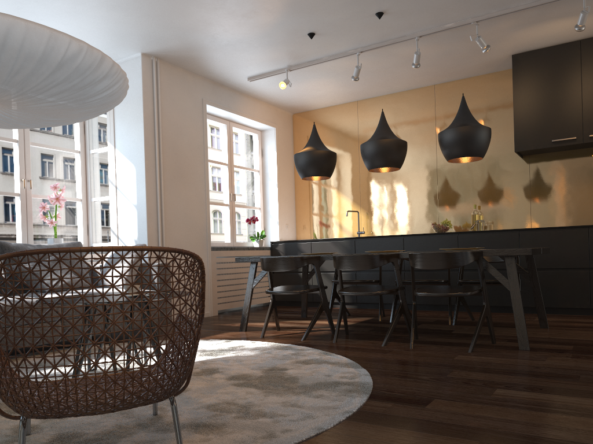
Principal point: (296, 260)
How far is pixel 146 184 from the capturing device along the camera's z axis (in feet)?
17.1

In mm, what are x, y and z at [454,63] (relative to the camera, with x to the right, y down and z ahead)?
(1778, -2219, 5771)

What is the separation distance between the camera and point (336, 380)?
269 centimetres

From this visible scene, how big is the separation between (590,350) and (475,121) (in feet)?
6.22

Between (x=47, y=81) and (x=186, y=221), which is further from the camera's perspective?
(x=186, y=221)

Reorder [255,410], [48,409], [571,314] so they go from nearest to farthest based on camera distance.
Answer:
[48,409] < [255,410] < [571,314]

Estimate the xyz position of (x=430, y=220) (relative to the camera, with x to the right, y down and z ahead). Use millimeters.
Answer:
(1710, -510, 6534)

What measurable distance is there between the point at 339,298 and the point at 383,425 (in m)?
3.53

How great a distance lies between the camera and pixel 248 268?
6.61 metres

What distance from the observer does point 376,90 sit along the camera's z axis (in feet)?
21.7

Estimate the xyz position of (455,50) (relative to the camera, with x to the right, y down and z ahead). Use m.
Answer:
(1.67, -2.21, 5.37)

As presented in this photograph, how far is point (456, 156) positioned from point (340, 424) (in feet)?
8.94

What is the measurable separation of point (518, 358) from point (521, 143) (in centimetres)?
318

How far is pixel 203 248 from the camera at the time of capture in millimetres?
5914

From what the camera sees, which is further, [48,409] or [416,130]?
[416,130]

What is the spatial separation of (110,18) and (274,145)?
3.11m

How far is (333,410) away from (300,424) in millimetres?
212

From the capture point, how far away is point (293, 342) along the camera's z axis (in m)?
3.99

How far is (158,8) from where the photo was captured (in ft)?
14.1

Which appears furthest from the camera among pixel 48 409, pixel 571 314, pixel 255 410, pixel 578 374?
pixel 571 314

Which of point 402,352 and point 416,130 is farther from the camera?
point 416,130

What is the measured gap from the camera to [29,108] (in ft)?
8.35

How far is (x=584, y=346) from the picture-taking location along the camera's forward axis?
11.4 feet
